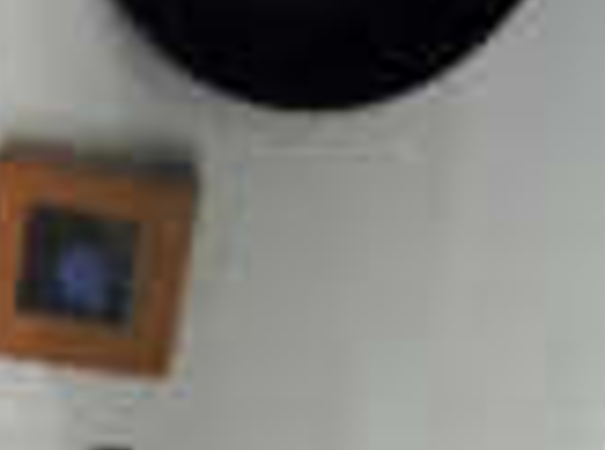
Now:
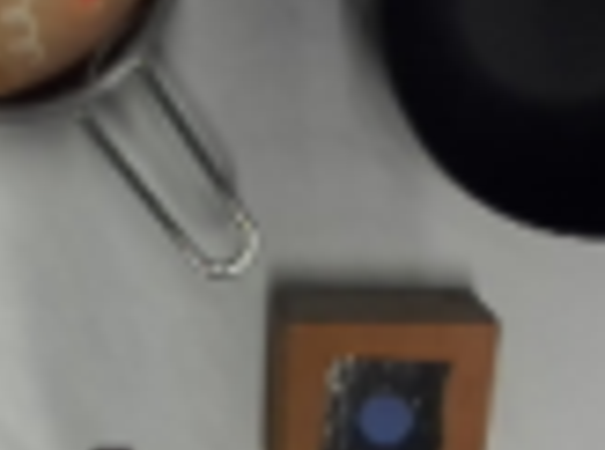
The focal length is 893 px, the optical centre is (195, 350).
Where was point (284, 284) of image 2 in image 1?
[10, 132]
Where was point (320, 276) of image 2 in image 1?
[46, 130]
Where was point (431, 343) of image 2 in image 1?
[129, 203]
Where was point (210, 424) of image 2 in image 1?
out of view
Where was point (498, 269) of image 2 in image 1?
[219, 148]
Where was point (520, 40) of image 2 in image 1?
out of view
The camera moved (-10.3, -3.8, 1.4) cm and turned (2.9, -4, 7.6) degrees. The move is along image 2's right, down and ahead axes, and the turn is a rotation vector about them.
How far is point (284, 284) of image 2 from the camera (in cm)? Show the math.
In image 1: (10, 132)
Lens distortion: small
Corrected for the turn = (10, 132) rotated by (-2.9, 4, -7.6) degrees = (52, 203)
Shift in x = 52 − 284 = -232 px
Pixels from centre = 52 − 195 = -143 px
Depth = (focal length × move right − pixels from centre × move ahead) / shift = (893 × (-10.3) − (-143) × 1.4) / (-232) = (-9197.9 − (-200.2)) / (-232) = -8997.7 / (-232) = 38.8 cm
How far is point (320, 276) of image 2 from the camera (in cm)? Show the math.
In image 1: (46, 130)
Lens distortion: small
Corrected for the turn = (46, 130) rotated by (-2.9, 4, -7.6) degrees = (86, 196)
Shift in x = 86 − 320 = -234 px
Pixels from centre = 86 − 195 = -109 px
Depth = (focal length × move right − pixels from centre × move ahead) / shift = (893 × (-10.3) − (-109) × 1.4) / (-234) = (-9197.9 − (-152.6)) / (-234) = -9045.3 / (-234) = 38.7 cm
